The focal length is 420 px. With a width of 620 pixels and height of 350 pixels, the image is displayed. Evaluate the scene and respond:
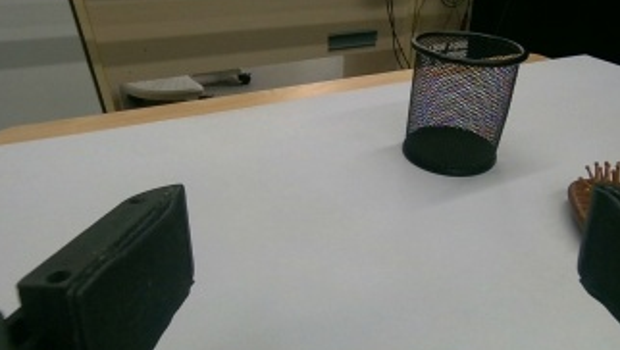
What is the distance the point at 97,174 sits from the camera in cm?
34.7

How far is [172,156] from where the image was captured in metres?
0.369

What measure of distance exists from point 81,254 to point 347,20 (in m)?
1.616

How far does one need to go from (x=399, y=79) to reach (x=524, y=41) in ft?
3.715

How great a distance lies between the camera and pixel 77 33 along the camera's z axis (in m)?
1.242

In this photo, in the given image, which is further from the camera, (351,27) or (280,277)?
(351,27)

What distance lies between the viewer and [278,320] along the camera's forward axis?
0.220m

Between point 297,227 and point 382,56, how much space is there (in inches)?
61.54

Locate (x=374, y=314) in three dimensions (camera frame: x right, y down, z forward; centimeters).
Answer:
(3.5, 7.5, 22.1)

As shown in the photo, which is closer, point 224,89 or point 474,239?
point 474,239

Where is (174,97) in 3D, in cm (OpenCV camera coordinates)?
(-60.4, -35.0, 190.6)

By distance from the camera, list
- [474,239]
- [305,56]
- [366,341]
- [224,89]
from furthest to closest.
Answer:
[224,89]
[305,56]
[474,239]
[366,341]

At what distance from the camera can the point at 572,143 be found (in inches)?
15.23

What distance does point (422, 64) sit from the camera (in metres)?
0.313

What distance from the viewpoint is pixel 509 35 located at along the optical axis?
4.662ft

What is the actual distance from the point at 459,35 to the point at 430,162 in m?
0.115

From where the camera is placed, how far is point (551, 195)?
31.2 cm

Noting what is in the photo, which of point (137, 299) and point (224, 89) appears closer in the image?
point (137, 299)

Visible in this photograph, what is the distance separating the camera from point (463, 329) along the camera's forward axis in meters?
0.210

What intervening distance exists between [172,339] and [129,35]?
1.320 metres

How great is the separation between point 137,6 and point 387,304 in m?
1.335

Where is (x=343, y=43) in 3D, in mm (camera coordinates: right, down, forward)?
(132, -510, 1604)

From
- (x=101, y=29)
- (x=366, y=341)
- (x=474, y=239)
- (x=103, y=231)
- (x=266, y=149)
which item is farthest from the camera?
(x=101, y=29)
